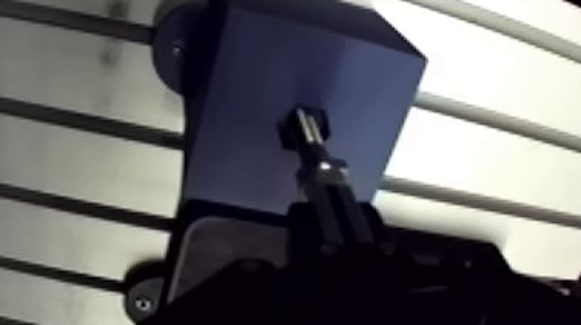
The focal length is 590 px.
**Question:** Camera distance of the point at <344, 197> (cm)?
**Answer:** about 16.9 cm

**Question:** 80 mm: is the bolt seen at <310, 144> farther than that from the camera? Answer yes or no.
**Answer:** yes

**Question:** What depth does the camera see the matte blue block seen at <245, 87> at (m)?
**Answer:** about 0.204 m

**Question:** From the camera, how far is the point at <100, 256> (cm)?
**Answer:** about 31.5 cm

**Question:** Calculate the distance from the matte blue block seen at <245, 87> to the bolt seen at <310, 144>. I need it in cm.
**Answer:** about 3.0 cm

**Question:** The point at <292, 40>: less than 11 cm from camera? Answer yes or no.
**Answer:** no

